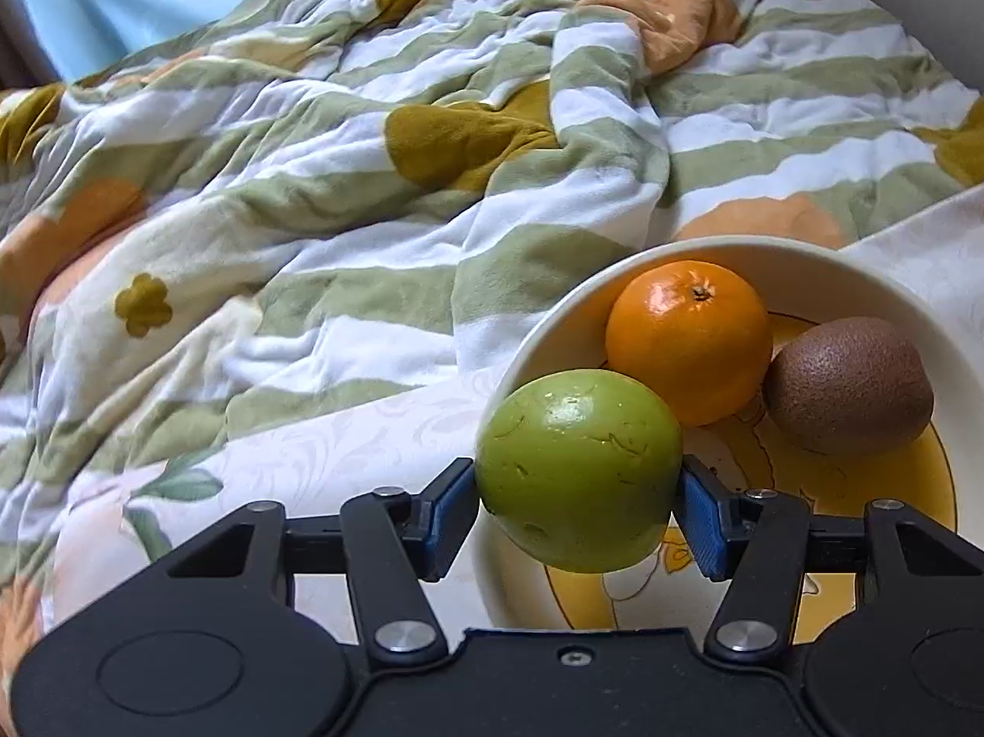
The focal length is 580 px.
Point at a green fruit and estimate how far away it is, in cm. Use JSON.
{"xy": [578, 456], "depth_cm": 12.3}
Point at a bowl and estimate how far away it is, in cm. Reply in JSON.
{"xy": [961, 470], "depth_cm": 18.0}
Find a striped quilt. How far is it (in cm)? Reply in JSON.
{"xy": [333, 197], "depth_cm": 50.4}
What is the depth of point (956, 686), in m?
0.044
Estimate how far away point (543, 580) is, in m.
0.173
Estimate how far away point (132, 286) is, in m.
0.439
